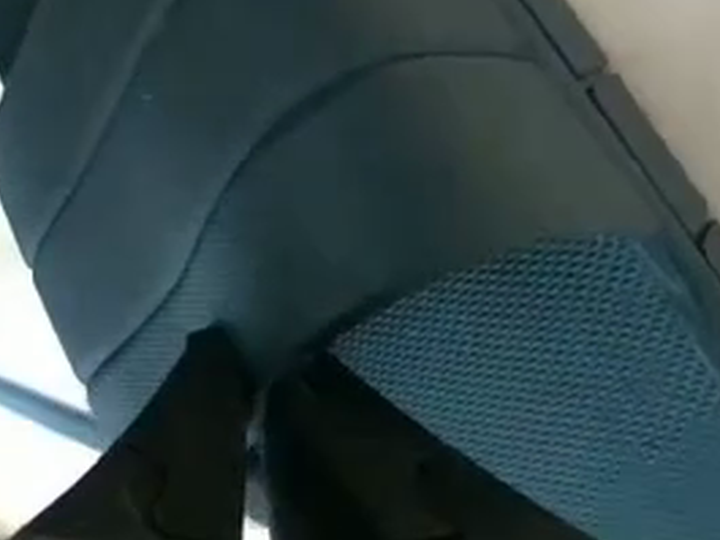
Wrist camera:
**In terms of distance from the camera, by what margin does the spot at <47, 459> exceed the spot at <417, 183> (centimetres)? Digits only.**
14.3

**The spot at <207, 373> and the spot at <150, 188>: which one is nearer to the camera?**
spot at <207, 373>

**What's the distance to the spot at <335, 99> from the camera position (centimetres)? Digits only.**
10.5

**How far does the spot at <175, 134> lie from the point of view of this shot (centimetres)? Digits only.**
11.6

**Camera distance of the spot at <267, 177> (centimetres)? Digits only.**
10.7

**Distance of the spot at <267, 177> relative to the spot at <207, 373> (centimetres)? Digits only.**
2.8

